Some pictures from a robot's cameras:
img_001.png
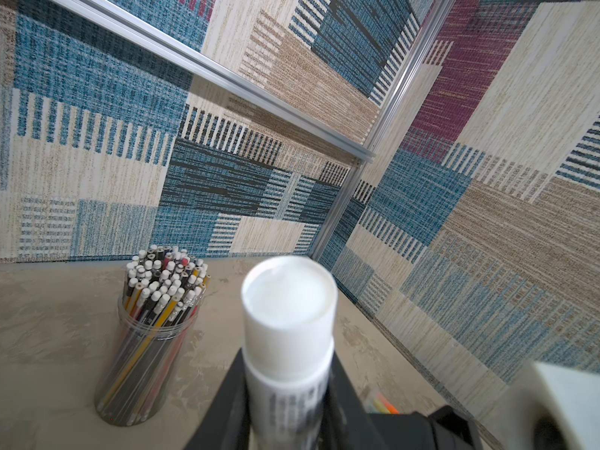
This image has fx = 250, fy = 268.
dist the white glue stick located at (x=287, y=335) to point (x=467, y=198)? I get 72.4 cm.
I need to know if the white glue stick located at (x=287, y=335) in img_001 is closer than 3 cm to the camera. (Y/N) N
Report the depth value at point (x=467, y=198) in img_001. Maybe 64.3 cm.
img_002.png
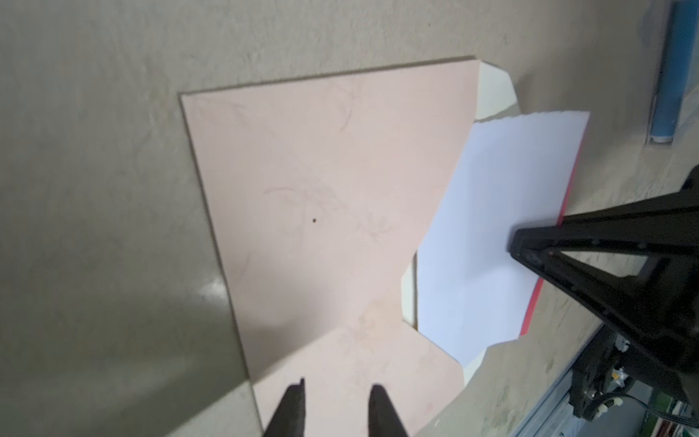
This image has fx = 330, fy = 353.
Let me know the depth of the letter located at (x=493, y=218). I'd estimate 16.3 cm.
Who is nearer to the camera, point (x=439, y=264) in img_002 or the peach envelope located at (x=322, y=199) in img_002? The peach envelope located at (x=322, y=199) in img_002 is closest.
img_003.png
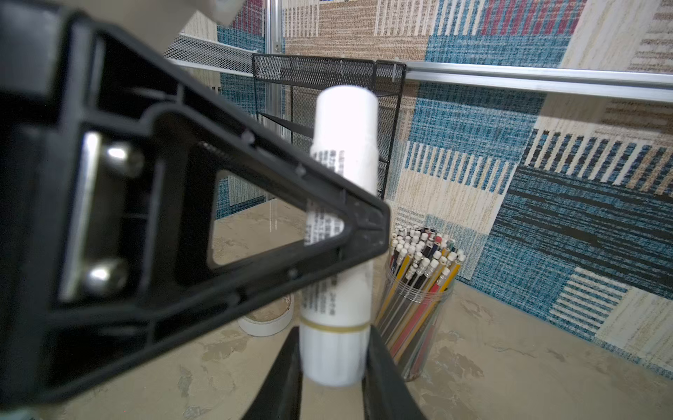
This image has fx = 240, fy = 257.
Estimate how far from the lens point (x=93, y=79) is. I'd say 4.2 cm.
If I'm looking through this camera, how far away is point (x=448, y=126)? It's 48.8 cm away.
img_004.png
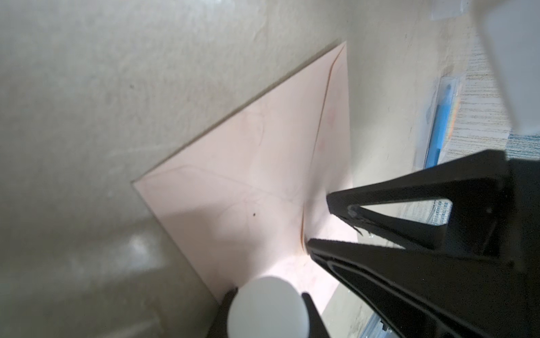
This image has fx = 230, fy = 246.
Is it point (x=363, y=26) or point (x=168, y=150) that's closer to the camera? Looks like point (x=168, y=150).
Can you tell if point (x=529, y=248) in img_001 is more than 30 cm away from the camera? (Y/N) Y
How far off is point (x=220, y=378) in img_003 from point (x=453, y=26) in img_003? About 64.2 cm apart.
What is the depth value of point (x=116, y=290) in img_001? Its depth is about 42.4 cm.
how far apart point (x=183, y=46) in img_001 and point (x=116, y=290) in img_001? Around 38.8 cm.
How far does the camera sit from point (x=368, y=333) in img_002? It's roughly 13.2 cm from the lens.
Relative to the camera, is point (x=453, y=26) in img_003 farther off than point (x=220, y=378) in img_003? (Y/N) Y
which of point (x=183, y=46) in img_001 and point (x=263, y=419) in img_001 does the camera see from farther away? Point (x=183, y=46) in img_001, it's more distant.
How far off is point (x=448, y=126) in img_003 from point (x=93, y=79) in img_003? I get 54.4 cm.
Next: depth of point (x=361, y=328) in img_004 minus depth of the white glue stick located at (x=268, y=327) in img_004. It's 21.6 cm deeper.
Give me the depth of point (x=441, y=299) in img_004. Its depth is about 7.0 cm.
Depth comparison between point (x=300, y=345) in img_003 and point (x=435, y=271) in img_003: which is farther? The farther one is point (x=435, y=271) in img_003.
